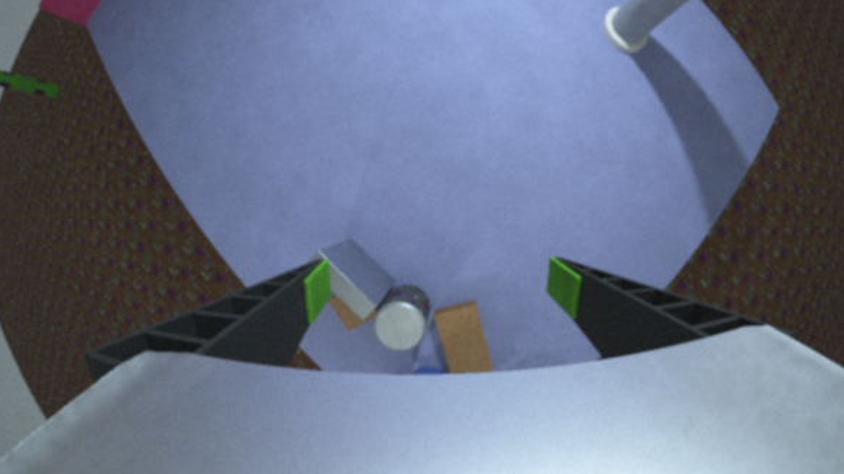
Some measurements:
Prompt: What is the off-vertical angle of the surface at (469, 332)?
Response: 90°

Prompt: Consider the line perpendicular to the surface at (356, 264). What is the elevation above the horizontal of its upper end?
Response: 0°

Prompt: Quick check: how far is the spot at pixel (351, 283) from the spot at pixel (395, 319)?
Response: 3.4in

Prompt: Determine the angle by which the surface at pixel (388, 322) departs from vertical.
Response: 90°

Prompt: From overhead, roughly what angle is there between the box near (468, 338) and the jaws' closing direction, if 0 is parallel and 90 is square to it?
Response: 74°

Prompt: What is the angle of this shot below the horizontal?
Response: 82°

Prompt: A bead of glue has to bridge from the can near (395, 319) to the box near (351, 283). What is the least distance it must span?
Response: 0.3in

